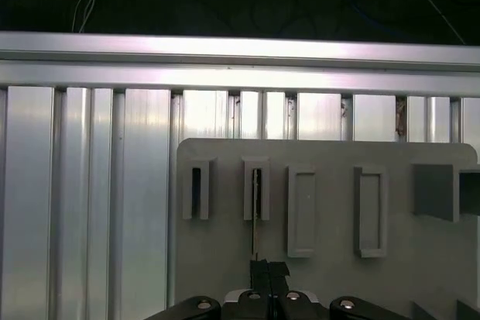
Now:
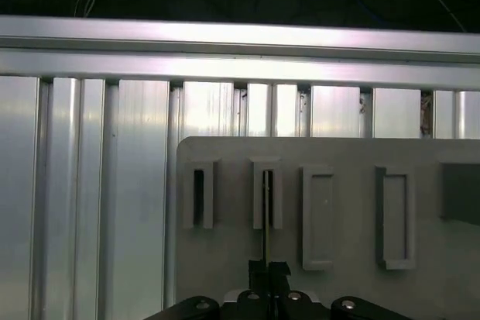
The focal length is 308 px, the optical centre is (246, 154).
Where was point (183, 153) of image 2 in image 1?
[182, 152]
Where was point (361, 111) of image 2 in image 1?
[343, 115]
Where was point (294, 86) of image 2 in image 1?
[282, 93]
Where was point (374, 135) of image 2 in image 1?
[354, 138]
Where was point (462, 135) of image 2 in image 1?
[433, 136]
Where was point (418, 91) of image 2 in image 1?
[393, 96]
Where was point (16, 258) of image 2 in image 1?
[35, 248]
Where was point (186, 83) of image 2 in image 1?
[185, 91]
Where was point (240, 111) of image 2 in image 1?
[234, 116]
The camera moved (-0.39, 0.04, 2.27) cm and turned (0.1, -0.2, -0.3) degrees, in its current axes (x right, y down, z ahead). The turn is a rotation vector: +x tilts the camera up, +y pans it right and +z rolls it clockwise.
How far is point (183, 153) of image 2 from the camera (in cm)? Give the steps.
Same point in image 1: (182, 152)
Lens distortion: small
Without the rotation = (182, 152) rotated by (-0.1, 0.2, 0.3) degrees = (183, 152)
Shift in y = 152 − 153 = -1 px, too small to triangulate
Depth ≈ 18.2 cm
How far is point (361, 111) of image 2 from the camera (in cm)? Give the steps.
Same point in image 1: (343, 115)
Lens distortion: small
Without the rotation = (343, 115) rotated by (-0.1, 0.2, 0.3) degrees = (344, 116)
Shift in x = 344 − 361 = -17 px
Pixels from centre = 344 − 246 = 98 px
Depth = (focal length × move right − pixels from centre × move ahead) ÷ shift = (308 × (-0.39) − 98 × 2.27) ÷ (-17) = (-120.12 − 222.46) ÷ (-17) = -342.58 ÷ (-17) = 20.2 cm
